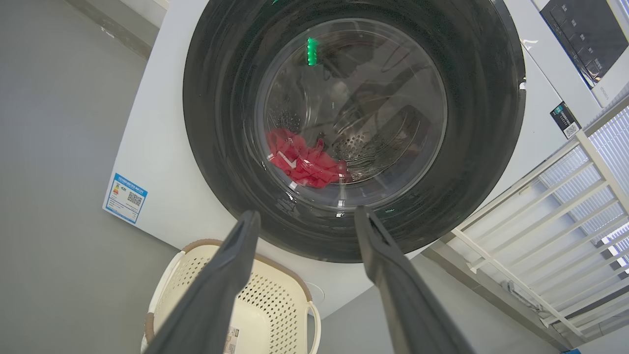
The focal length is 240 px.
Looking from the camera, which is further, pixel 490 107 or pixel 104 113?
pixel 104 113

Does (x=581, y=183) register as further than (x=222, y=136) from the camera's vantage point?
Yes

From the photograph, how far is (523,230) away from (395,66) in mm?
1406

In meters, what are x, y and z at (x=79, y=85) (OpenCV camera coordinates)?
(-0.650, -0.243, 0.641)

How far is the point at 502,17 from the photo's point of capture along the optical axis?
25.1 centimetres

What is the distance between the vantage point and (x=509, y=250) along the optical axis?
1287mm

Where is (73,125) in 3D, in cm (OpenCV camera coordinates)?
(-57.1, -11.3, 54.9)

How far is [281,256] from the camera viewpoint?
1.614 feet

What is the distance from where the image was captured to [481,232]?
1274 millimetres

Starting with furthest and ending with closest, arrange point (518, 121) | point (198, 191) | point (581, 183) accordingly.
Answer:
1. point (581, 183)
2. point (198, 191)
3. point (518, 121)

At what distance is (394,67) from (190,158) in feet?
1.118

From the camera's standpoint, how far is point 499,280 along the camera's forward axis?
1382 millimetres

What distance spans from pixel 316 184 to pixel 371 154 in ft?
0.370

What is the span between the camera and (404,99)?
1.164 feet

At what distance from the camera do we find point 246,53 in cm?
30.5

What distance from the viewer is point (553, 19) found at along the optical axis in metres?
0.288

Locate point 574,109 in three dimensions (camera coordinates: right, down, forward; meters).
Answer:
(0.387, -0.093, 0.338)

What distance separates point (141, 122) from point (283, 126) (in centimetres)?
21.6

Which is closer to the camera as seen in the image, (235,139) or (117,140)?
(235,139)

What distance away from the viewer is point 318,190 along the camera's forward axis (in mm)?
448

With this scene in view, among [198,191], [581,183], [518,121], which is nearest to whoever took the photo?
[518,121]

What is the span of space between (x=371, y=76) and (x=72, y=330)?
1.853ft

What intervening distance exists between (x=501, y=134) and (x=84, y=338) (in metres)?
0.648
